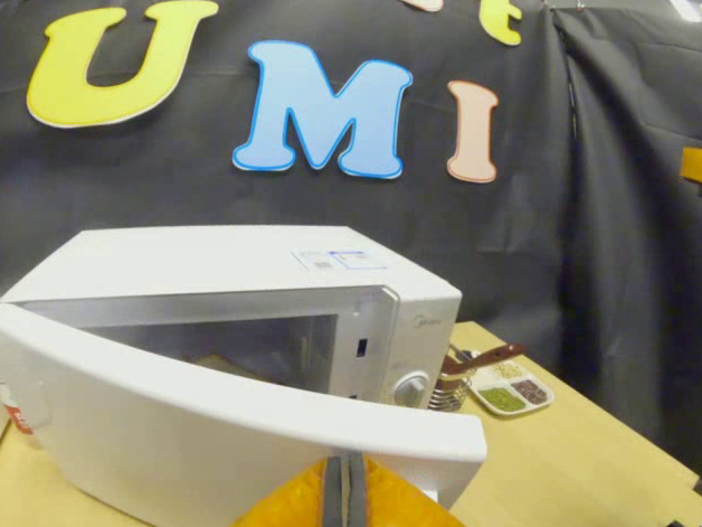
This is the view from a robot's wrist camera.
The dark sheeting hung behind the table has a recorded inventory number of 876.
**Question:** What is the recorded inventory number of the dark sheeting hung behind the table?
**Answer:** The recorded inventory number of the dark sheeting is 876.

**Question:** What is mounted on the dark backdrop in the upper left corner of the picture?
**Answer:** A yellow letter U

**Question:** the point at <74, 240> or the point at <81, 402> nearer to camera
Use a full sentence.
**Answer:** Between the point at <74, 240> and the point at <81, 402>, the one that comes first in depth is the point at <81, 402>.

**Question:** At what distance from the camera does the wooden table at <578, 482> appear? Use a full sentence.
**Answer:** The range from the camera to the wooden table at <578, 482> is 0.335 m.

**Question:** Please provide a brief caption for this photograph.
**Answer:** White appliance with its door ajar

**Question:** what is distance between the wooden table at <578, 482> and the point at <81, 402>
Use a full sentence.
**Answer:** The Euclidean distance from the wooden table at <578, 482> to the point at <81, 402> measures 0.575 m.

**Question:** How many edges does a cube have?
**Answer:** A cube has twelve edges.

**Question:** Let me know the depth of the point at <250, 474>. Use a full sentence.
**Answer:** By my estimate, the point at <250, 474> is 0.139 m from the camera.

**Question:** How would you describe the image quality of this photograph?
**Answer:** The photograph is evenly lit but somewhat soft, with limited fine detail.

